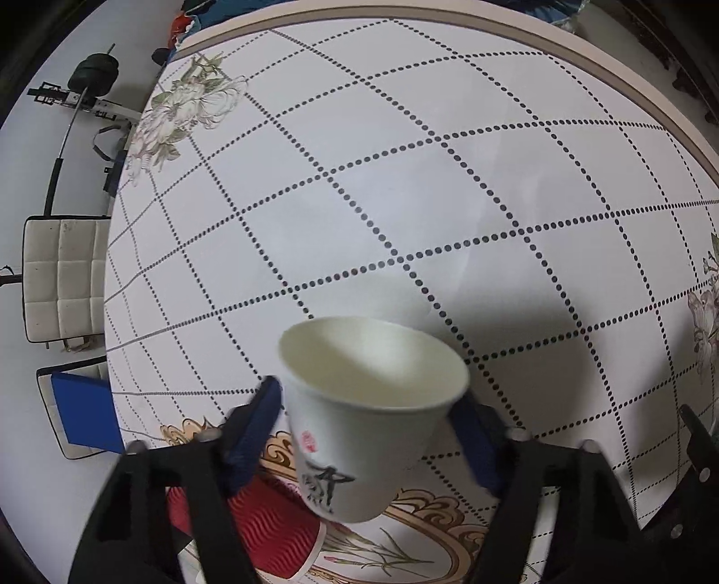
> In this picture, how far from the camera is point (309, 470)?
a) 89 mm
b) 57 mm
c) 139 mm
a)
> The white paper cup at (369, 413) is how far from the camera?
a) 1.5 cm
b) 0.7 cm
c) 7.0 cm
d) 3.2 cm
c)
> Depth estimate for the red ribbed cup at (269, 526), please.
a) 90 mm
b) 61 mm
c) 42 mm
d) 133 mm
d)
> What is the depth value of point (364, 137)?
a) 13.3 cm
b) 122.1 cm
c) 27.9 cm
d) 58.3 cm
a)
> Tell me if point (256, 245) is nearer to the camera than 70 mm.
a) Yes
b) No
b)
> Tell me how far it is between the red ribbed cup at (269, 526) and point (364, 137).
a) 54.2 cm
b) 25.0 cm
b)
